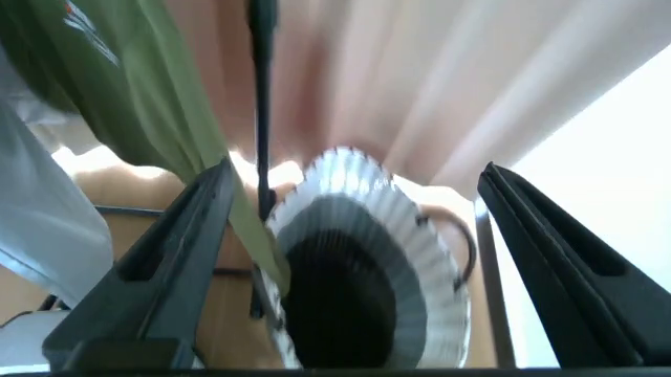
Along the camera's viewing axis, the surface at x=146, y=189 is 95.7 cm out.
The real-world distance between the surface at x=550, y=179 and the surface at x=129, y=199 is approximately 113.5 cm.
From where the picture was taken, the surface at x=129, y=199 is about 93.7 cm away.
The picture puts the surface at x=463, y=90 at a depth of 80.5 cm.
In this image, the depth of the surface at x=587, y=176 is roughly 78.9 cm.
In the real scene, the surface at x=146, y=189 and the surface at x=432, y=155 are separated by 84.4 cm, point to point.
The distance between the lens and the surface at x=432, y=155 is 105.2 cm.
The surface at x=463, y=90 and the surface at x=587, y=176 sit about 35.1 cm from each other.
